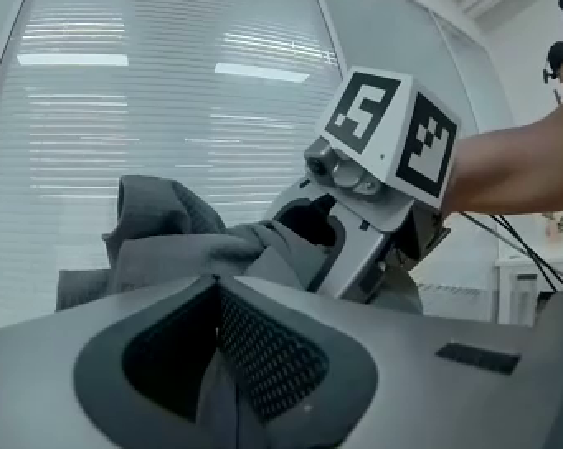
larger camera distance the point at 255,5 or the point at 111,2	point at 255,5
foreground pick, the point at 283,116 vs the point at 106,147	point at 106,147
the point at 37,14 depth estimate (centimetres)	30.8
distance between the point at 283,116 and the point at 91,193 (centimetres)	55.8
measured distance the point at 111,2 to the point at 106,147 (centimetres)	48.4
the point at 37,14 to the point at 222,18 dist (centimetres)	59.1
depth difference (the point at 222,18 farther than the point at 91,193) (centimetres)	13.6
